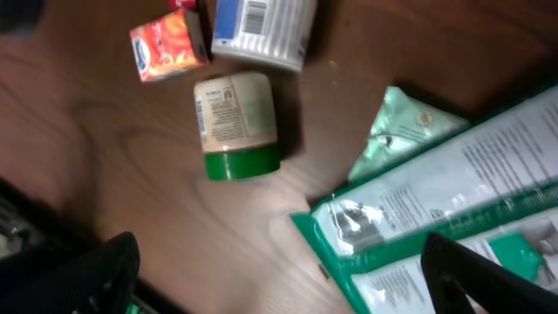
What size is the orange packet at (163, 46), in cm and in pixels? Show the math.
Physical size ≈ 7.3 cm
Opposite edges: (135, 56), (201, 33)
Apparent size = √((201 - 135)² + (56 - 33)²) = 70 px
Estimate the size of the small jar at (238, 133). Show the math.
Physical size ≈ 8.1 cm
Opposite edges: (230, 76), (245, 178)
Apparent size = √((245 - 230)² + (178 - 76)²) = 103 px
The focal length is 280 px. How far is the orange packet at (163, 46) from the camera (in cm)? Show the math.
Distance from the camera = focal length × physical size / apparent size = 280 × 7.3 / 70 = 29.2 cm
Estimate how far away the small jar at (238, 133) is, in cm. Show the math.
Distance from the camera = focal length × physical size / apparent size = 280 × 8.1 / 103 = 22.0 cm
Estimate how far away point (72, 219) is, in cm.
40.3
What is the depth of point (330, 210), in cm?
23.8
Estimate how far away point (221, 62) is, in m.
0.288
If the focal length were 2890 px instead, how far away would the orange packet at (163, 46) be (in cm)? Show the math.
Distance from the camera = focal length × physical size / apparent size = 2890 × 7.3 / 70 = 301.4 cm
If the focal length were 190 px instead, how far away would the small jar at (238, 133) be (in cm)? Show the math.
Distance from the camera = focal length × physical size / apparent size = 190 × 8.1 / 103 = 14.9 cm
